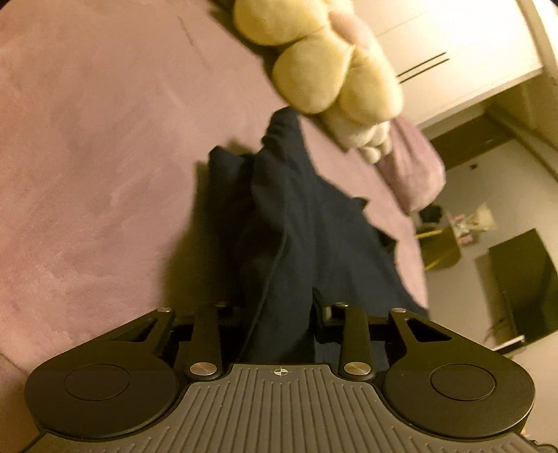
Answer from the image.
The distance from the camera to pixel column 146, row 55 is 0.204 metres.
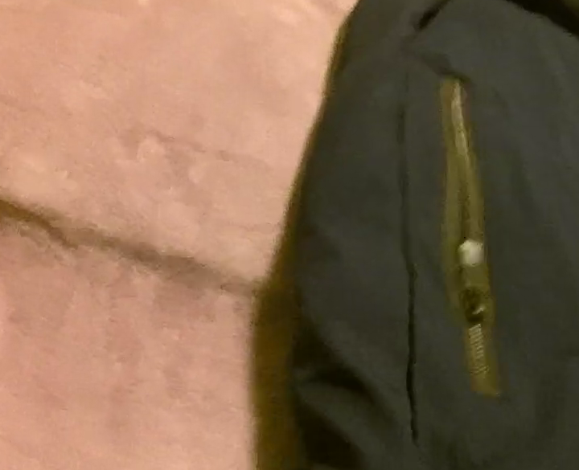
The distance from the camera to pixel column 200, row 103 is 0.231 metres.
